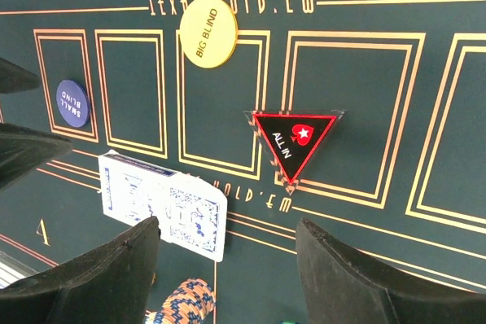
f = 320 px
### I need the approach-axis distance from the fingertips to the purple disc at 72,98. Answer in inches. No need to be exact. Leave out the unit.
8

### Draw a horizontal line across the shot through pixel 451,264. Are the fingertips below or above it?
above

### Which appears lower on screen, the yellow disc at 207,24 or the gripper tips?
the gripper tips

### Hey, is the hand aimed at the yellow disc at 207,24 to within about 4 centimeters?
yes

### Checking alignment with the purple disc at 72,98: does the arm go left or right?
left

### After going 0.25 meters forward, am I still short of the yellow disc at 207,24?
no

